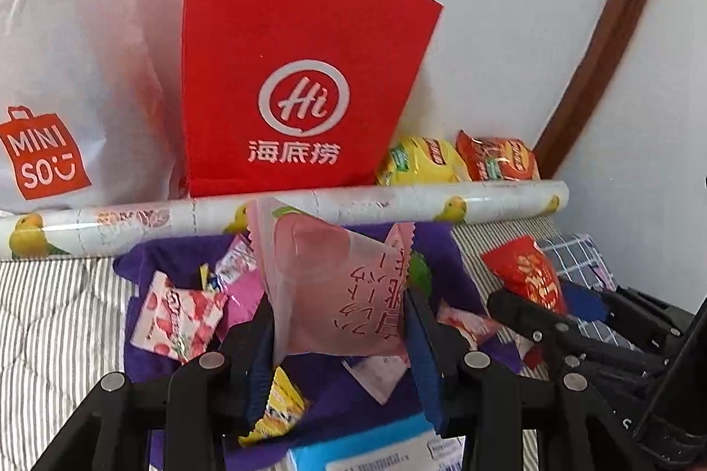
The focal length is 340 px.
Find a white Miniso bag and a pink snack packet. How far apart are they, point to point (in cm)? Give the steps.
White Miniso bag: at (79, 83), depth ≈ 18.7 cm
Pink snack packet: at (335, 285), depth ≈ 10.3 cm
Gap across the image ≈ 22.9 cm
Depth gap = 18.7 - 10.3 = 8.4 cm
Straight-line distance = √(gap across the image² + depth gap²) = √(22.9² + 8.4²) = 24.4 cm
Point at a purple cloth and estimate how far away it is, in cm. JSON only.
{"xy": [341, 410], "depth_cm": 25.9}
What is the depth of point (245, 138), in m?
0.320
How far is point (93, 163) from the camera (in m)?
0.242
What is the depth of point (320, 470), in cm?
17.6
